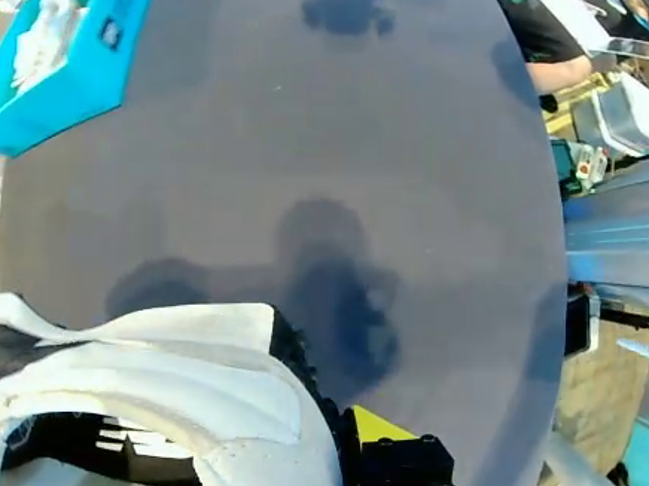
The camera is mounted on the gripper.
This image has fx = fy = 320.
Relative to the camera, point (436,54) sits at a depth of fifteen inches.
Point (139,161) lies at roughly fourteen inches from the camera.
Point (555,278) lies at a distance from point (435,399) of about ten inches.
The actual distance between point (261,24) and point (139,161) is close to eleven inches.
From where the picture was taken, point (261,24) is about fifteen inches away.
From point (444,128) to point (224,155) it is eleven inches.
